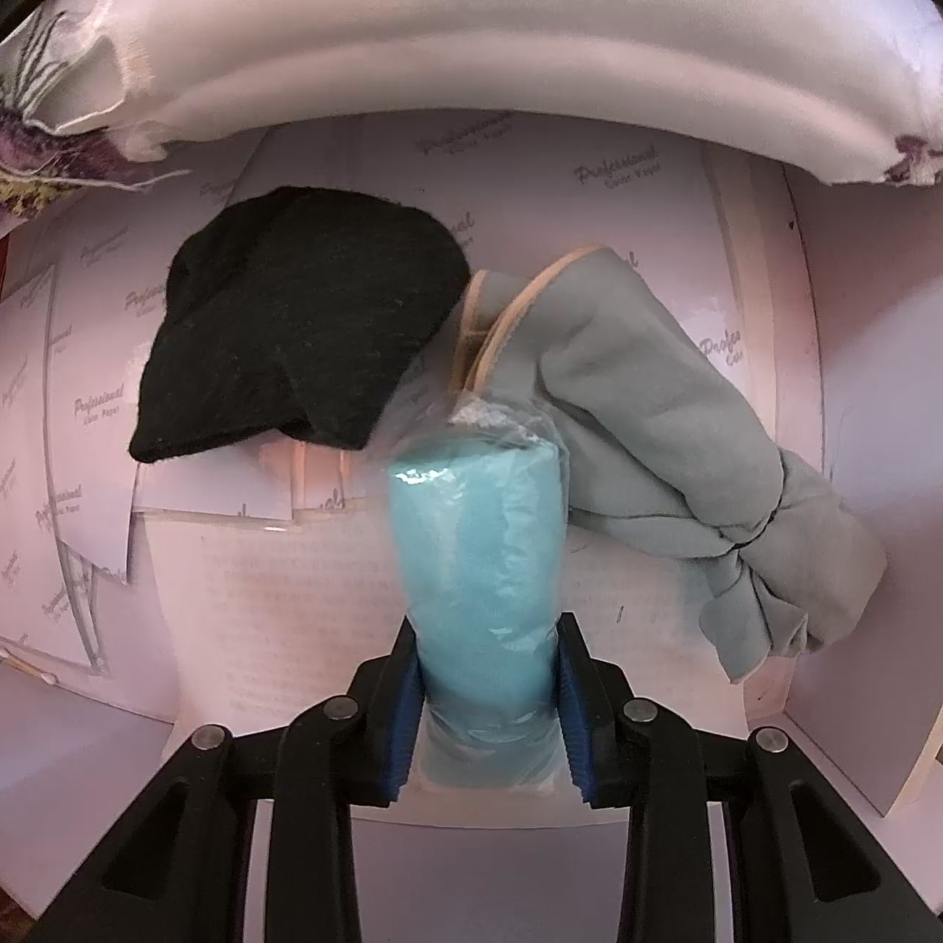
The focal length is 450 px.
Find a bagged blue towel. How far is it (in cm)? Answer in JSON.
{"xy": [476, 495], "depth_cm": 8.4}
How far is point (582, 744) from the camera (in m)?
0.07
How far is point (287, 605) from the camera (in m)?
0.17
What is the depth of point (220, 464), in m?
0.15
